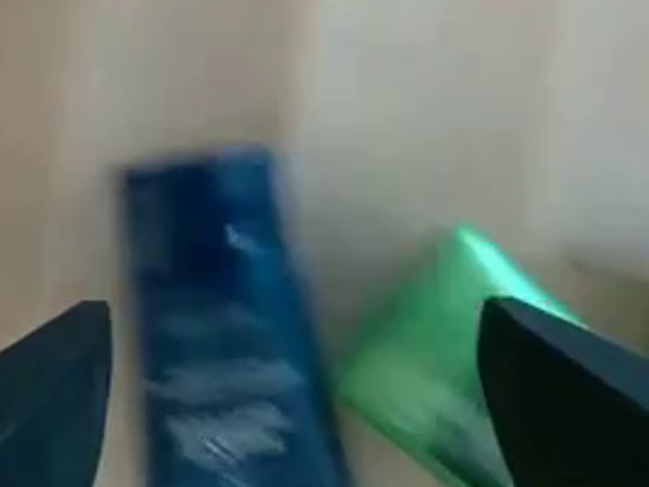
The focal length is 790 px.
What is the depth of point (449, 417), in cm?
12.7
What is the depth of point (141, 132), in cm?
15.6
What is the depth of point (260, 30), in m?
0.15
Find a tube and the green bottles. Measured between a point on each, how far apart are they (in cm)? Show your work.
Tube: at (231, 410), depth ~ 13.4 cm
Green bottles: at (439, 359), depth ~ 12.6 cm
Offset across the image ~ 3.5 cm
Depth offset = 13.4 - 12.6 = 0.8 cm
Total distance = sqrt(offset across the image**2 + depth offset**2) = sqrt(3.5**2 + 0.8**2) = 3.6 cm
